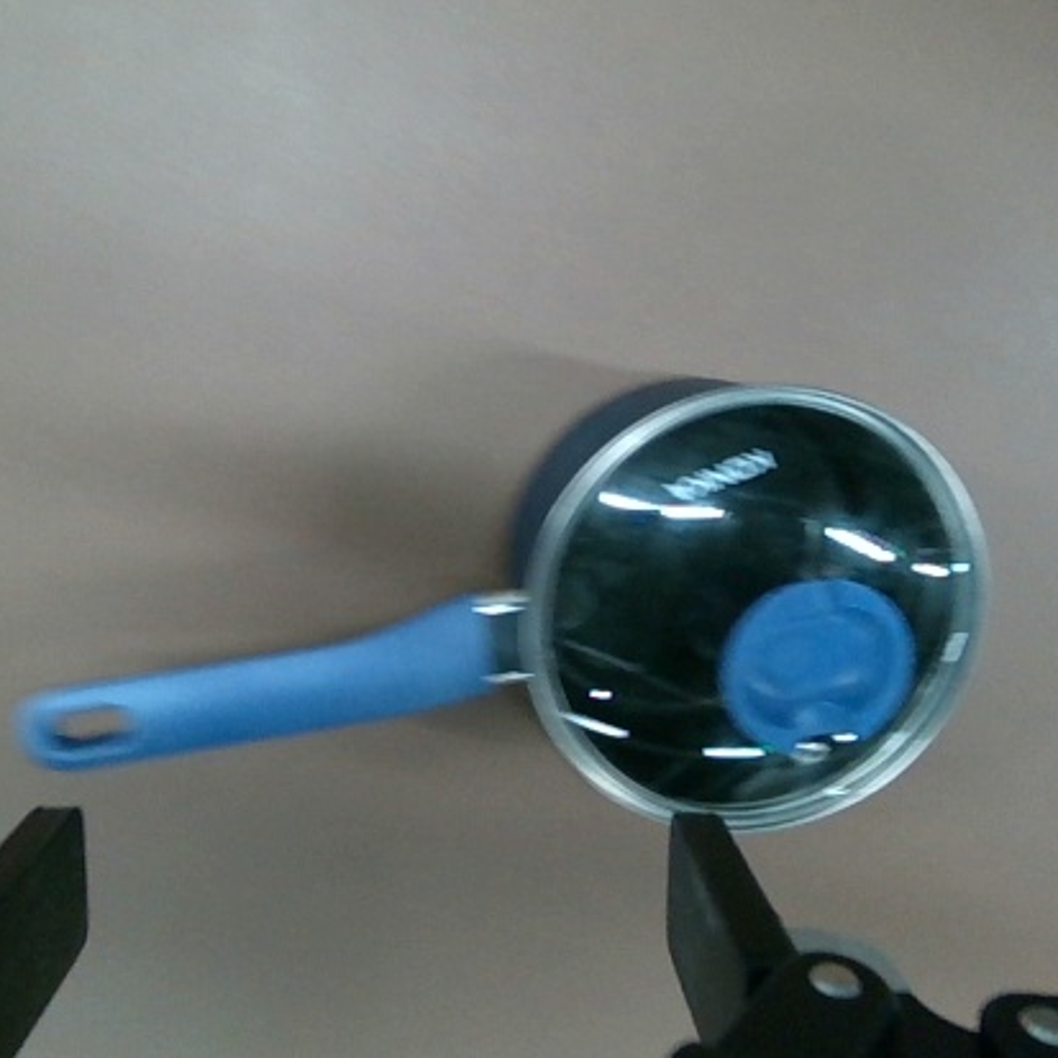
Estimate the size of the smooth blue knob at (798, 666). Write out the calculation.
Actual size: about 6.8 cm
Edges: (718, 683), (916, 643)
Size in pixels = sqrt((916 - 718)^2 + (683 - 643)^2) = 202 px
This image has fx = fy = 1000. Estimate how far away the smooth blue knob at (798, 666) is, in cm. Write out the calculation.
Distance from the camera = focal length * actual size / size in pixels = 1000 * 6.8 / 202 = 33.7 cm
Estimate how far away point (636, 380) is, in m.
0.432
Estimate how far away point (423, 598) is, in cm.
44.2
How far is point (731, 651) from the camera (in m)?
0.322
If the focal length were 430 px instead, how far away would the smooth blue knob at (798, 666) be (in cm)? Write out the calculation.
Distance from the camera = focal length * actual size / size in pixels = 430 * 6.8 / 202 = 14.5 cm
